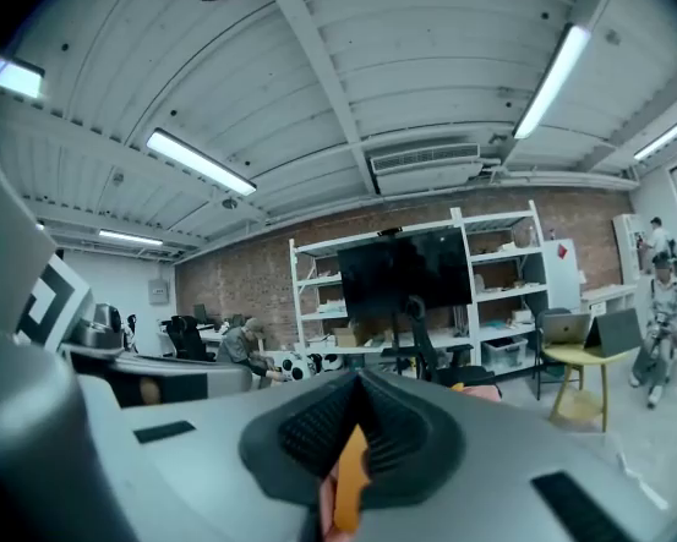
Q1. Tell me how far into the scene pixel (295, 196) sits, measured from the camera.
Options: 279 centimetres | 457 centimetres | 749 centimetres
A1. 279 centimetres

Q2. Measure the straight-line distance from pixel (337, 168) to pixel (385, 182).
Options: 39 centimetres | 23 centimetres | 65 centimetres
A2. 65 centimetres

Q3. Q: distance between pixel (520, 239) and pixel (381, 189)?
Options: 207 centimetres | 2108 centimetres | 972 centimetres | 448 centimetres
A3. 207 centimetres

Q4. Estimate the camera's range to pixel (261, 190).
Options: 401 centimetres | 250 centimetres | 156 centimetres
A4. 250 centimetres

Q5. Pixel (337, 168) — depth?
Options: 1044 centimetres | 2262 centimetres | 481 centimetres | 222 centimetres
A5. 222 centimetres

Q6. Quick one: depth of pixel (228, 310)?
Options: 562 centimetres | 335 centimetres
A6. 335 centimetres

Q7. Under 90 centimetres from the camera, pixel (385, 182)?
Options: Yes | No
A7. No

Q8. Distance of pixel (381, 189) from camera < 350 centimetres?
Options: No | Yes
A8. Yes

